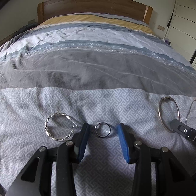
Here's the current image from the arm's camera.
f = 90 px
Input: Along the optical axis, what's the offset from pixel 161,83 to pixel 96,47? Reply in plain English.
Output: The depth of pixel 96,47 exceeds that of pixel 161,83 by 8.5 centimetres.
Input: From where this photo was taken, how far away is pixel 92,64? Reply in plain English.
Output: Looking through the camera, pixel 92,64 is about 17.4 centimetres away.
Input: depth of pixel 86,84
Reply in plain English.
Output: The camera is separated from pixel 86,84 by 13.7 centimetres.
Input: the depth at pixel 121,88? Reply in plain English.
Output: The z-distance from the camera to pixel 121,88 is 13.6 centimetres.
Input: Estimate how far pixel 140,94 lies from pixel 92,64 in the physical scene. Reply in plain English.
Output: The estimated distance from pixel 140,94 to pixel 92,64 is 10.5 centimetres.
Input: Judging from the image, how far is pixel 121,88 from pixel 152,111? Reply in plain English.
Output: A straight line from pixel 121,88 to pixel 152,111 would be 5.8 centimetres long.
